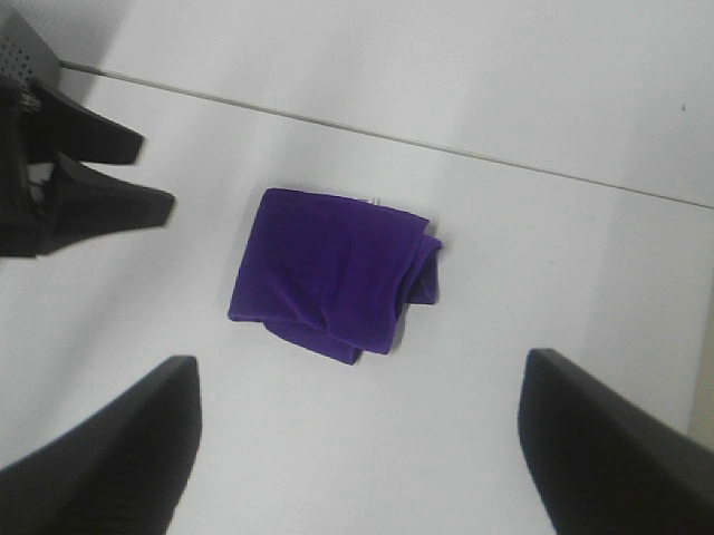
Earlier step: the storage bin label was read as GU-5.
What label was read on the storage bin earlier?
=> GU-5
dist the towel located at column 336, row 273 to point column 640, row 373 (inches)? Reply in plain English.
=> The vector from the towel located at column 336, row 273 to point column 640, row 373 has a length of 10.5 inches.
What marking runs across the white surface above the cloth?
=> A thin, straight seam-like line
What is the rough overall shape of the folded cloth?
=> Roughly a four-sided shape
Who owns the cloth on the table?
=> Can't tell from the photo
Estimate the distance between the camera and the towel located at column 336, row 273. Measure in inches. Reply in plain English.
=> The camera depth at the towel located at column 336, row 273 is 19.5 inches.
